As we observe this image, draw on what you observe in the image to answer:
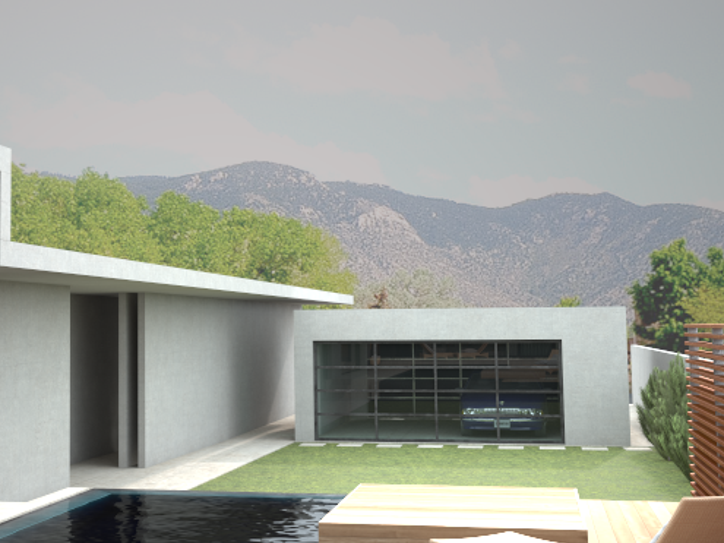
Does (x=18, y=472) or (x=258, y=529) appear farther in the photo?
(x=18, y=472)

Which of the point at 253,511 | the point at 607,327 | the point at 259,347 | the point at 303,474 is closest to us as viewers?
the point at 253,511

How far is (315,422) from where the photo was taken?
91.0ft

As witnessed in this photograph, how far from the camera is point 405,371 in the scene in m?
27.6

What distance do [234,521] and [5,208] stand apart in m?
3.72

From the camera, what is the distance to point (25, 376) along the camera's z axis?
1664 cm

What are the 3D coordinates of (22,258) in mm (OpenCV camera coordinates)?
(-3405, -124, 12732)

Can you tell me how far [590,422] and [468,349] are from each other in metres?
2.79

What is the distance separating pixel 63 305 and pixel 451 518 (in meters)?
9.24

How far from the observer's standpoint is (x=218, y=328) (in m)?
27.4

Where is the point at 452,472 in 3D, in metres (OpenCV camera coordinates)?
(1.46, 3.28, 21.77)

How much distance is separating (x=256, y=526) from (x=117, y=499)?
7.47 ft

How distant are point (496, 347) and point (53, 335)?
11958mm

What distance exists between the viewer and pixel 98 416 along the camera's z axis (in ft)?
78.7

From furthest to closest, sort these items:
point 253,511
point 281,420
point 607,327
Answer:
1. point 281,420
2. point 607,327
3. point 253,511

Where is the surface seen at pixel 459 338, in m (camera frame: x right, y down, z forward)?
(2.00, 1.38, 27.30)

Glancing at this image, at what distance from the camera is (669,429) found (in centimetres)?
2207

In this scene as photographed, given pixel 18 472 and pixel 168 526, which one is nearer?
pixel 168 526

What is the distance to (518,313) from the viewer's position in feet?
89.2

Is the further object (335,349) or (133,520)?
(335,349)

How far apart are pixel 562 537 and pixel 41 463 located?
30.5 feet

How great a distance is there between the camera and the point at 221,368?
90.4ft

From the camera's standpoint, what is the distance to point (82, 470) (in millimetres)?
21465
